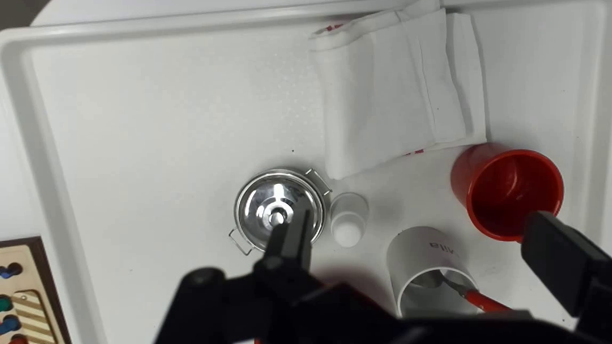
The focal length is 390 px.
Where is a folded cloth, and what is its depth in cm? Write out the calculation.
Position in the image: (395, 93)
Edges: (323, 104), (480, 63)
Span in pixels = sqrt((480 - 323)**2 + (104 - 63)**2) = 162 px
Actual span ~ 17.0 cm
Depth = focal length * actual span / span in pixels = 390 * 17.0 / 162 = 40.9 cm
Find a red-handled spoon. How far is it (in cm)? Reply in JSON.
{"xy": [486, 301], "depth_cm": 36.7}
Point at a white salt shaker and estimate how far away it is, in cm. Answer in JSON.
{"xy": [347, 221], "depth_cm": 39.6}
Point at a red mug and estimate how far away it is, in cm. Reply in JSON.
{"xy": [507, 195], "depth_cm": 44.5}
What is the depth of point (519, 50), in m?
0.414
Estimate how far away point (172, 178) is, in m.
0.453
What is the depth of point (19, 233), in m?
0.477
